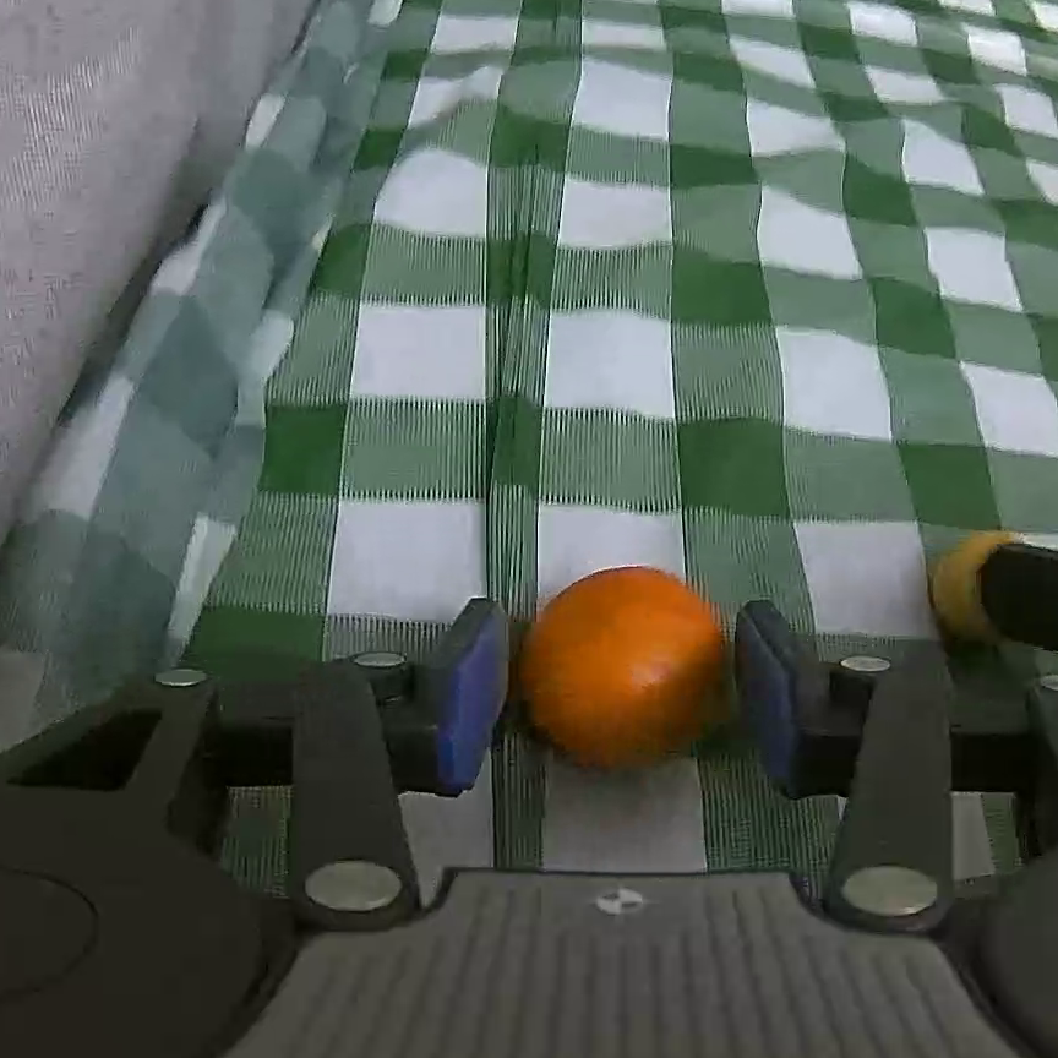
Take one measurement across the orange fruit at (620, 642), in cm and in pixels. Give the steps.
Actual size ≈ 3.4 cm
Edge pixels: (620, 567), (620, 769)
Size in pixels = 769 − 567 = 202 px
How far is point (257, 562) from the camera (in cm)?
17.8
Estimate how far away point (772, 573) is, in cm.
20.0
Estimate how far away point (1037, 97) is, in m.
0.377
